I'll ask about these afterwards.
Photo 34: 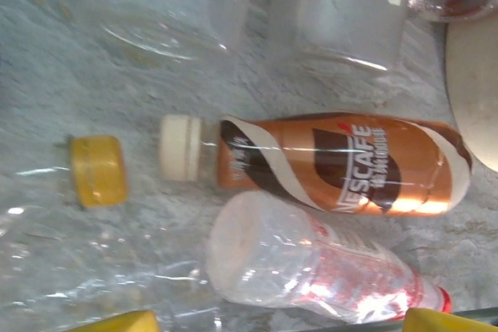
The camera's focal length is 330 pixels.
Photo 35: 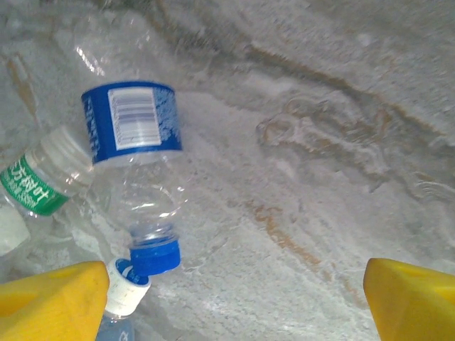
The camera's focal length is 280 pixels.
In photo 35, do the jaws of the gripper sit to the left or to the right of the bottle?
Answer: right
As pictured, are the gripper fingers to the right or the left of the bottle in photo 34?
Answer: left
